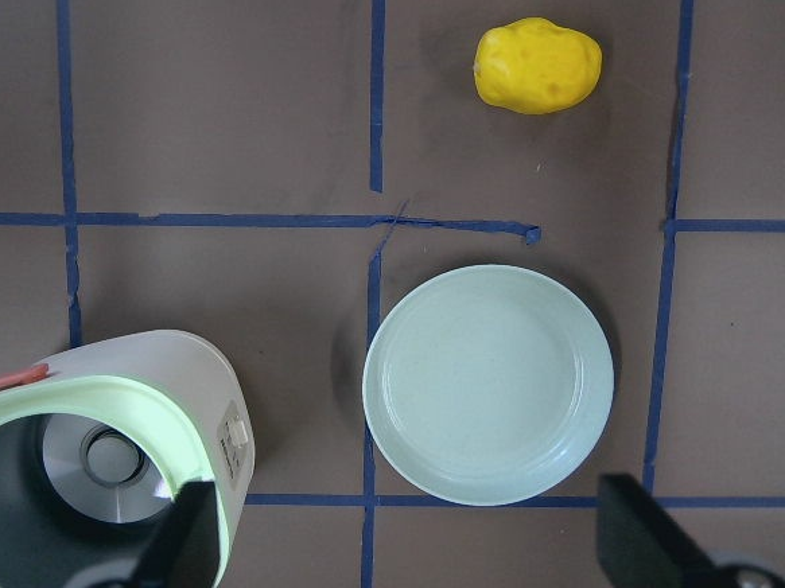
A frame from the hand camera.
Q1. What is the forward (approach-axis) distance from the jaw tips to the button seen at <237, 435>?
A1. In the gripper's forward direction, the gap from the tips to the button seen at <237, 435> measures 27.5 cm.

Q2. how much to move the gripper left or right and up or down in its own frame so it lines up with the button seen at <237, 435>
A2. Aligning the claw with the button seen at <237, 435> in gripper coordinates takes 9.8 cm to the left and 8.8 cm down.

